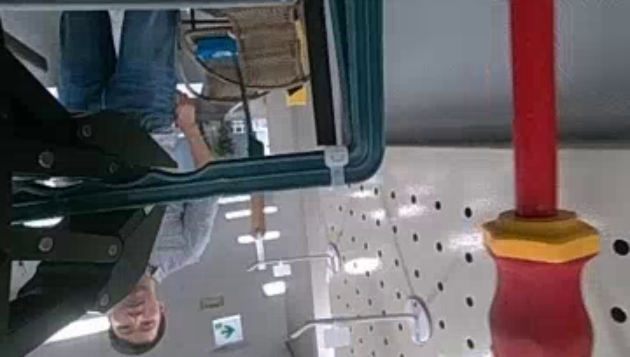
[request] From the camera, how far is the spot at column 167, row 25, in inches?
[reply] 50.3 in
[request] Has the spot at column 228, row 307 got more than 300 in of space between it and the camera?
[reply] no
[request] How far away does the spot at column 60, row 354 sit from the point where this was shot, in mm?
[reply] 3042 mm
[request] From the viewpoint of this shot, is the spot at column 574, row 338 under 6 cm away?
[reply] no
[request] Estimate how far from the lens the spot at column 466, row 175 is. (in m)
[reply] 0.225 m
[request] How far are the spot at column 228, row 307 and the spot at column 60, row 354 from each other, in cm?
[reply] 132.8 cm
